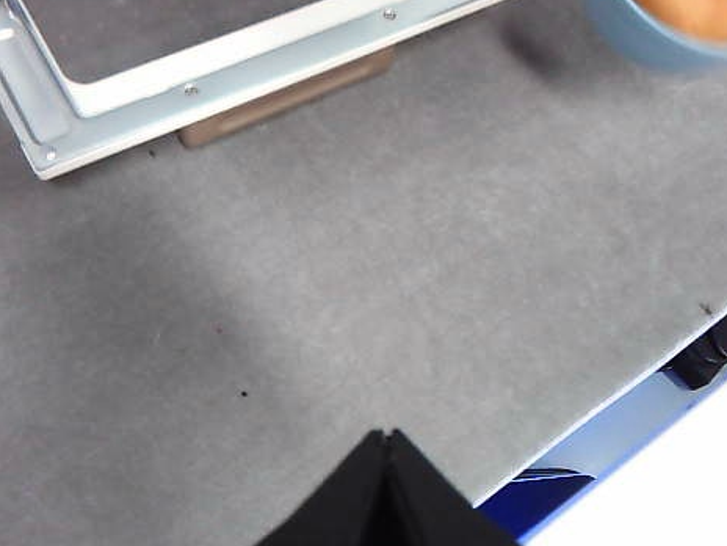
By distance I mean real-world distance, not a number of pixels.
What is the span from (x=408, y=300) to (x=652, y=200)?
0.170 metres

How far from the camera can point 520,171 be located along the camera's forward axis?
1.413ft

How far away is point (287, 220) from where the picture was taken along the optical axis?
398 millimetres

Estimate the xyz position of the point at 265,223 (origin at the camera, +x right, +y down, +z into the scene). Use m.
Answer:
(-0.054, -0.027, 0.396)

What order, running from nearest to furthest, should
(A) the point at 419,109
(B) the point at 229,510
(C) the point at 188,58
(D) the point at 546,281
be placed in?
(B) the point at 229,510 < (C) the point at 188,58 < (D) the point at 546,281 < (A) the point at 419,109

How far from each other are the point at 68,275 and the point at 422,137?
21.3 centimetres

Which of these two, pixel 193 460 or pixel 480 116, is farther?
pixel 480 116

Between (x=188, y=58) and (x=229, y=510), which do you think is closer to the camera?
(x=229, y=510)

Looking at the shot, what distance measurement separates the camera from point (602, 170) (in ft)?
1.440

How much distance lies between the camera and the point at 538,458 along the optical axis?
365 mm

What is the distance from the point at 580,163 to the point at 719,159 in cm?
9.5

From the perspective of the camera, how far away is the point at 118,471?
1.102 feet

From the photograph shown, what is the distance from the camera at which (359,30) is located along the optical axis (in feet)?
1.295

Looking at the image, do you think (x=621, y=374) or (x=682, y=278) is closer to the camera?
(x=621, y=374)

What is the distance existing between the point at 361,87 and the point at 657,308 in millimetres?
219

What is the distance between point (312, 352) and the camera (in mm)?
371

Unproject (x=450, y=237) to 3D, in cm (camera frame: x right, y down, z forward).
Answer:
(5.0, -2.0, 40.7)

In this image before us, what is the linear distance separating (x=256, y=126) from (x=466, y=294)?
0.155 metres

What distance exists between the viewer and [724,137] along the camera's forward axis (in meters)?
0.461

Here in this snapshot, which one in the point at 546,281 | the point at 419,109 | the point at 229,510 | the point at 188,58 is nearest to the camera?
the point at 229,510

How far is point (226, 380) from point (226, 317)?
34 millimetres

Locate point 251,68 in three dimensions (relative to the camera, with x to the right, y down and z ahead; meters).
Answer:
(-0.058, -0.105, 0.376)

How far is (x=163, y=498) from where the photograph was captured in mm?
334
